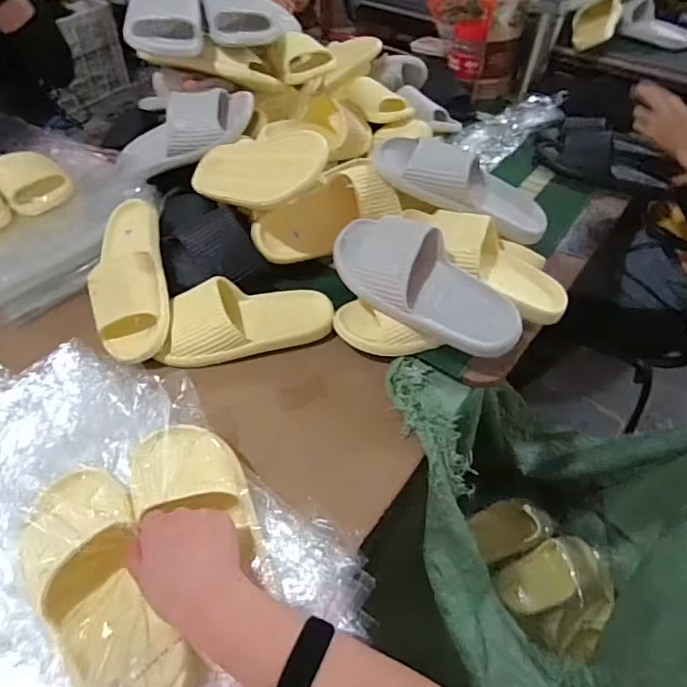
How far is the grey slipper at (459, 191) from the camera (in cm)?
73.9
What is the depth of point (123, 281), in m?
0.66
